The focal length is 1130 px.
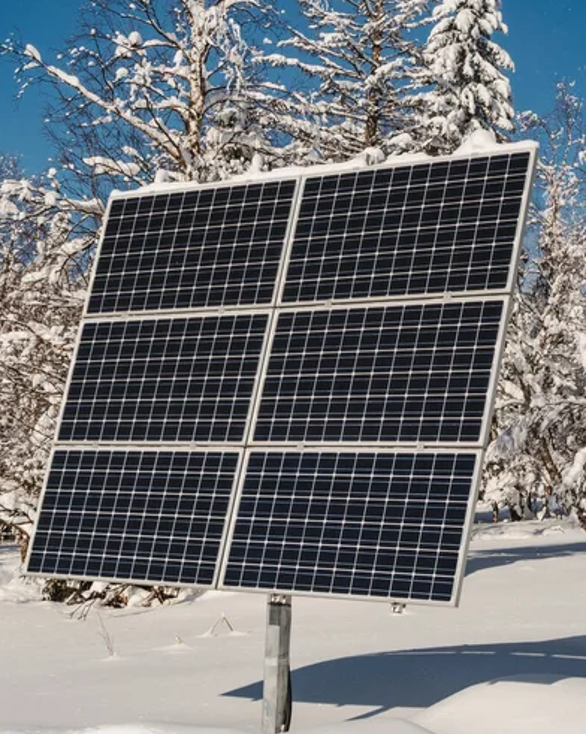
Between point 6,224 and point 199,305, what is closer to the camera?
point 199,305

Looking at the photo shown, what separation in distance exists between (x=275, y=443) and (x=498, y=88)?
73.8 feet

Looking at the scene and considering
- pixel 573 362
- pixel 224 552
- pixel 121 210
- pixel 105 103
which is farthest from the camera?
pixel 573 362

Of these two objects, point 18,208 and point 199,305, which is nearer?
point 199,305

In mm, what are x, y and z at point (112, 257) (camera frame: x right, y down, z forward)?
(-1723, -1043, 10792)

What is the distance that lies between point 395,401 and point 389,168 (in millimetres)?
2233

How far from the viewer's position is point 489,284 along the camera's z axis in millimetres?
8800

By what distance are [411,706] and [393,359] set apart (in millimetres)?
3753

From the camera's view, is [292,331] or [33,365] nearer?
[292,331]

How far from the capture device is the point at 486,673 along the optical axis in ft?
39.6

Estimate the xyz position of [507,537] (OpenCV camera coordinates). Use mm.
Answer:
(6136, 4874, 32087)

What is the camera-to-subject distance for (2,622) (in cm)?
1780

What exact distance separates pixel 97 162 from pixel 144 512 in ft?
35.9

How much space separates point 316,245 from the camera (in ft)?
31.9

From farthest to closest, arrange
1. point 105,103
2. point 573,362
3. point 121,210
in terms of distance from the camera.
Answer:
point 573,362 → point 105,103 → point 121,210

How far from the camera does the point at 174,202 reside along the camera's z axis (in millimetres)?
10687

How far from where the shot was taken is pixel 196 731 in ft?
30.2

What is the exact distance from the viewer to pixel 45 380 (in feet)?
65.2

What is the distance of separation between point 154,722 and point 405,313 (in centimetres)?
409

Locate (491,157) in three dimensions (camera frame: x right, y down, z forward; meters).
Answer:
(1.64, -1.73, 9.36)

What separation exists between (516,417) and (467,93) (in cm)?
821

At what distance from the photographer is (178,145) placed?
1959 centimetres

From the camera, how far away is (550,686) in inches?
367
